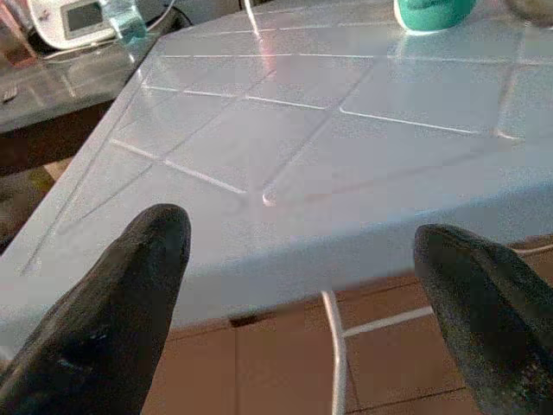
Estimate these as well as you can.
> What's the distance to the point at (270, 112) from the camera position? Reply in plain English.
I'd say 11.4 inches.
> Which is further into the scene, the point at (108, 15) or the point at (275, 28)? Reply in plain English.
That's the point at (108, 15).
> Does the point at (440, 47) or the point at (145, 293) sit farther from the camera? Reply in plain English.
It's the point at (440, 47).
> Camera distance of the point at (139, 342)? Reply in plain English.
The depth is 2.8 inches.
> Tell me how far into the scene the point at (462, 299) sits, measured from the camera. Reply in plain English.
Around 3.1 inches.
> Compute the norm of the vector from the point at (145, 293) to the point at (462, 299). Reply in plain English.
I'd say 2.8 inches.
